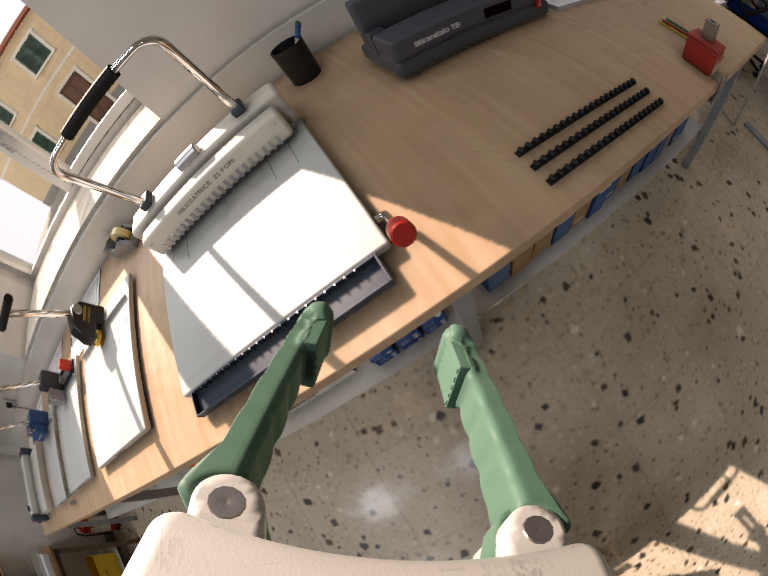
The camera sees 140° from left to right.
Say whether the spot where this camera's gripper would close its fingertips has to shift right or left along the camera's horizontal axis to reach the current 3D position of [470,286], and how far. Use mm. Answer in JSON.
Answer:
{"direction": "right", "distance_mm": 93}

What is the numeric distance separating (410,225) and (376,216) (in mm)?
104

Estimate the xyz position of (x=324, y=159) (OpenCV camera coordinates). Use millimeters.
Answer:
(-86, -186, 426)

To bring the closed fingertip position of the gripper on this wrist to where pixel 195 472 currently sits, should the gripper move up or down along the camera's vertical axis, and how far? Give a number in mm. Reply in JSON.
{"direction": "down", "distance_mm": 17}

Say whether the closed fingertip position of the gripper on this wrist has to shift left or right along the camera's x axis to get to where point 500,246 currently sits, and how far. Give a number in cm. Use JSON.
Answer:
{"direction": "right", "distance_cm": 12.4}

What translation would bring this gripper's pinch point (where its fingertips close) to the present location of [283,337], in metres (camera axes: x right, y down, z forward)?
(-0.124, 0.031, 0.195)

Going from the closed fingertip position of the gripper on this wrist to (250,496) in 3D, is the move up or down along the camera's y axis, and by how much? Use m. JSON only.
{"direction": "down", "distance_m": 0.018}

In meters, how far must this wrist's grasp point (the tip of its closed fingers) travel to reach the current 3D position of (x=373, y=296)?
0.168

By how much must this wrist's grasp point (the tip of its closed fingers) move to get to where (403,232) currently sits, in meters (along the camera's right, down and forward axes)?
(0.016, -0.077, 0.089)

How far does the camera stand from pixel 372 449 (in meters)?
1.044

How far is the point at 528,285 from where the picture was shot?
1.037m

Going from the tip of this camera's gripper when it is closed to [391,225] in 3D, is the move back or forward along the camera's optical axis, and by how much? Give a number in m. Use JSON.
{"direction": "forward", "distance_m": 0.090}

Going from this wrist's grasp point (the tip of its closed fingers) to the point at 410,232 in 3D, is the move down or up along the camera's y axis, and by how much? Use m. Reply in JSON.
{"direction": "up", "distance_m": 0.077}

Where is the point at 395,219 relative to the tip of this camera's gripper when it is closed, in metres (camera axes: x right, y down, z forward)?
(0.009, -0.090, 0.095)

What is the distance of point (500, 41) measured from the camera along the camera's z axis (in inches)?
16.73

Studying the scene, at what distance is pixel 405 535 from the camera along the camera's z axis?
894mm

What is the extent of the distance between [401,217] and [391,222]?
0.42 inches

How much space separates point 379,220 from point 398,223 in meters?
0.101

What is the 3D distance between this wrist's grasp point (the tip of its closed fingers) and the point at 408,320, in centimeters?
15.9

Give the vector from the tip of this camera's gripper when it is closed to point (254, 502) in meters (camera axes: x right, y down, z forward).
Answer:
(-0.030, 0.019, -0.118)
